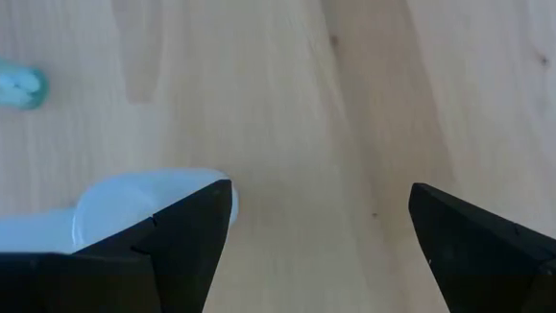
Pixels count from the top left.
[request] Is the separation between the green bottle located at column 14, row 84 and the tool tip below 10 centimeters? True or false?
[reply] false
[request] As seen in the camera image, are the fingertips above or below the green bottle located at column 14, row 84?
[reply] below
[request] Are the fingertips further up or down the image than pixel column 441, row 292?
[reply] up
